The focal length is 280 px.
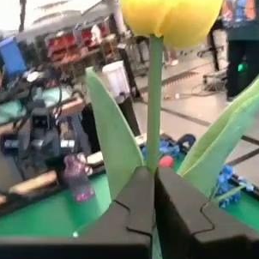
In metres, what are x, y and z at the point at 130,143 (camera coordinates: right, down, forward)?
(0.000, 0.006, 0.117)

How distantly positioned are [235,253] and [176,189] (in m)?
0.04

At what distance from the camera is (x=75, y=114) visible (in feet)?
7.30

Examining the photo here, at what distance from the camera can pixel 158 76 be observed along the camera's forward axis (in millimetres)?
108

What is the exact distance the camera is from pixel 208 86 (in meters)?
4.68

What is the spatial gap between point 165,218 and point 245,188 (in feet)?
1.99

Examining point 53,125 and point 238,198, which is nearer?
point 238,198

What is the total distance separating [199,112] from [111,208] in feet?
12.59

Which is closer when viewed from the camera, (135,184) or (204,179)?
(135,184)

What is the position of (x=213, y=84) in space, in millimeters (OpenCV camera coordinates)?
(1370, -736, 4598)

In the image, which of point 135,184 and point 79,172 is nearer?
point 135,184

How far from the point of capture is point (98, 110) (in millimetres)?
124

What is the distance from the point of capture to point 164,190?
8.5 centimetres

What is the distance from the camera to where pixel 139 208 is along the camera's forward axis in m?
0.07

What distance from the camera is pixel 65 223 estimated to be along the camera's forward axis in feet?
2.36

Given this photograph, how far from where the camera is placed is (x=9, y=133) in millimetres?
693

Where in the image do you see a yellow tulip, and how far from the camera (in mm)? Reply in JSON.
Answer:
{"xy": [170, 9], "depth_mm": 96}

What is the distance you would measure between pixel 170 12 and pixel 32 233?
751mm
